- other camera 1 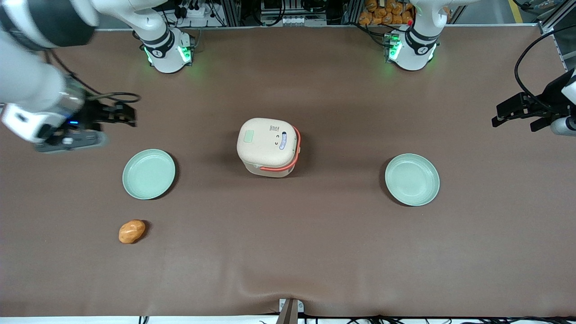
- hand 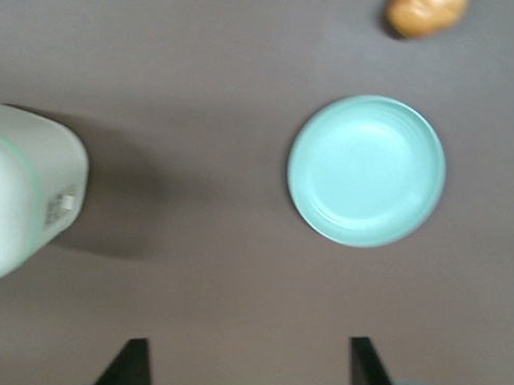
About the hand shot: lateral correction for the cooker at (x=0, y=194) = 25.5 cm left
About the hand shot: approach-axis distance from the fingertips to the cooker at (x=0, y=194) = 22.9 cm
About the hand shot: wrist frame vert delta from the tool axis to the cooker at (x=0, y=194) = 2.9 cm up
